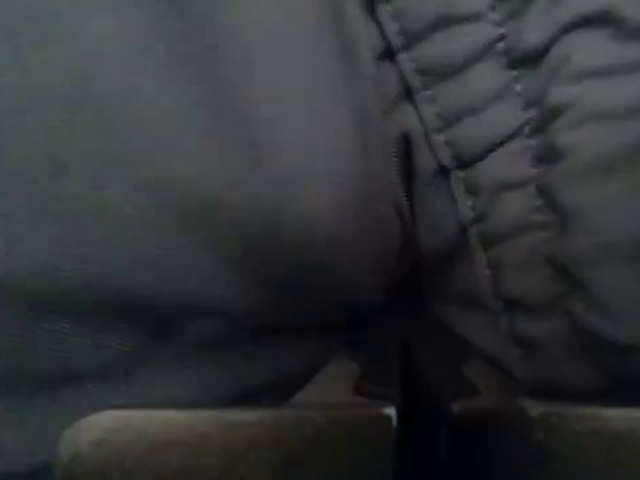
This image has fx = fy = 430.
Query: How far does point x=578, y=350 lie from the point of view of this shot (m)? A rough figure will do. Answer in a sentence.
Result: The estimated depth of point x=578, y=350 from the camera is 0.09 meters.
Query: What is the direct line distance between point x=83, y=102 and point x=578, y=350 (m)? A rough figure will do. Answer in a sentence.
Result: Point x=83, y=102 and point x=578, y=350 sit about 0.12 meters from each other.
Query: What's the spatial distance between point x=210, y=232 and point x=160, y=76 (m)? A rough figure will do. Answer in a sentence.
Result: From point x=210, y=232 to point x=160, y=76 it is 0.04 meters.
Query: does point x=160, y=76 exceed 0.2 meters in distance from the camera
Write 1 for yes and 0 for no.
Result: 0
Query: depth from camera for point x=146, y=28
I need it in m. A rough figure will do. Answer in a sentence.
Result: Point x=146, y=28 has a depth from the camera of 0.10 meters.
